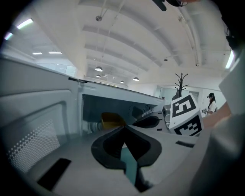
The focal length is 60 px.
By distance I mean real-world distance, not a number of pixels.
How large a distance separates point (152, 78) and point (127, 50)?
308.6 centimetres

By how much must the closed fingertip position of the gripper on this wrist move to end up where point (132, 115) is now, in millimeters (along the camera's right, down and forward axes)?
(58, 80, 295)

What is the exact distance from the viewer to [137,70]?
5061 mm

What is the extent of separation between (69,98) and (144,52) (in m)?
4.279

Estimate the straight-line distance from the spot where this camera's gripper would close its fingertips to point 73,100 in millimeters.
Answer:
120

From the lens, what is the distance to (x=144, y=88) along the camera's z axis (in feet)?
17.891

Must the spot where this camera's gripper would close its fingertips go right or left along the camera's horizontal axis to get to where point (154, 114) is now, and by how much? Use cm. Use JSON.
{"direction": "right", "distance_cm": 10.0}

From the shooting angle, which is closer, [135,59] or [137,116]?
[137,116]

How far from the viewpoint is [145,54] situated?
10.103ft

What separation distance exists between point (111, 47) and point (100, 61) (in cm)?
173.0

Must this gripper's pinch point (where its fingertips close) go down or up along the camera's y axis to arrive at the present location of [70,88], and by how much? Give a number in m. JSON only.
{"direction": "up", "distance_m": 0.070}

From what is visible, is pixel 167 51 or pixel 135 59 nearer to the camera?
pixel 167 51

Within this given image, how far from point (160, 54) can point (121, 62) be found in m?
2.950

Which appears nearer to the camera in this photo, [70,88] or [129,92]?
[70,88]

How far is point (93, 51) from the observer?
3.162 metres

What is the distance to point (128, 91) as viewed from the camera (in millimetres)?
166

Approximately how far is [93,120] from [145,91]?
5.650 metres

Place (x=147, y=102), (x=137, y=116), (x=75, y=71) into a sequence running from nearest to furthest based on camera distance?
(x=147, y=102)
(x=137, y=116)
(x=75, y=71)

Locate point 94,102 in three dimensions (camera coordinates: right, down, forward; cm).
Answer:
(-19.5, 3.4, 37.4)

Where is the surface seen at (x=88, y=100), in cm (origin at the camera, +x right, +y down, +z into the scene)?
(-21.2, 1.9, 32.5)

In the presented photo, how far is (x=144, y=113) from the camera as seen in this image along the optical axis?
11.91 inches

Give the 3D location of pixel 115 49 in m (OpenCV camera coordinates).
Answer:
(-0.512, -3.158, 3.186)

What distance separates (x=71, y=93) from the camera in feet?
0.285

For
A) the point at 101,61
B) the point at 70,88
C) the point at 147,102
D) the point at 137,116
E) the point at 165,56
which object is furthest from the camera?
the point at 101,61

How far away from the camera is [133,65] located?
14.763ft

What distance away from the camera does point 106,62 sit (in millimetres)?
4391

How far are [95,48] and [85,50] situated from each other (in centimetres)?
79.9
